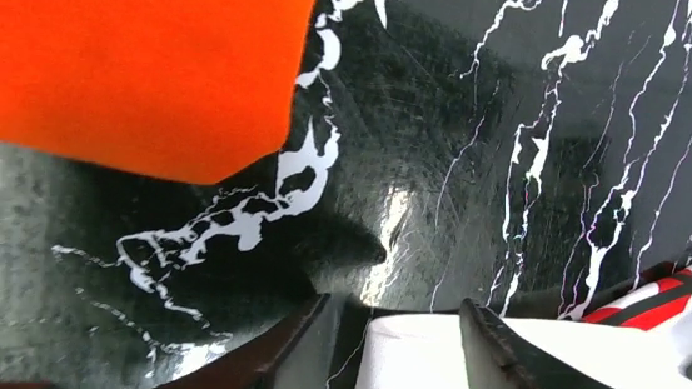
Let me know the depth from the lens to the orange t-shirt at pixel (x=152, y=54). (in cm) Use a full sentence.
The orange t-shirt lies at roughly 9.2 cm from the camera.

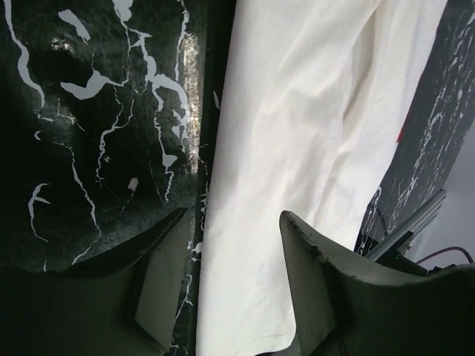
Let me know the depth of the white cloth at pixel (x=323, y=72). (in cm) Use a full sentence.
The white cloth lies at roughly 18.2 cm from the camera.

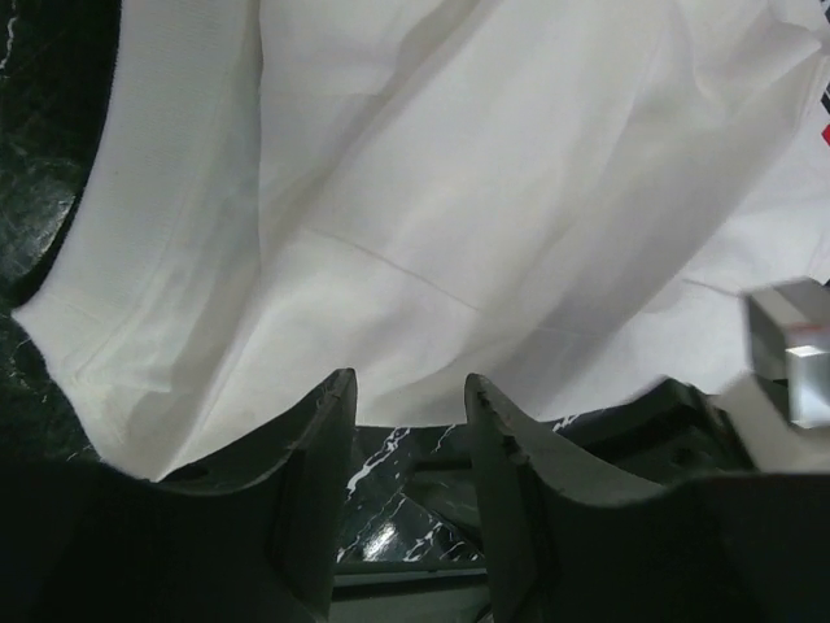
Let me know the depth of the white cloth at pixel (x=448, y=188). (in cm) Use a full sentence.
The white cloth lies at roughly 18.0 cm from the camera.

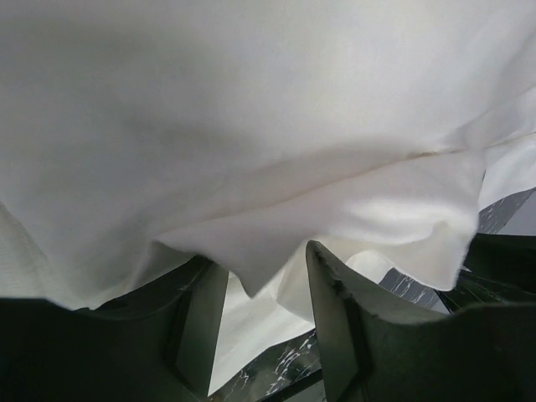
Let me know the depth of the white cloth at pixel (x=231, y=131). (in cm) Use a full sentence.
The white cloth at pixel (x=231, y=131) lies at roughly 10.7 cm from the camera.

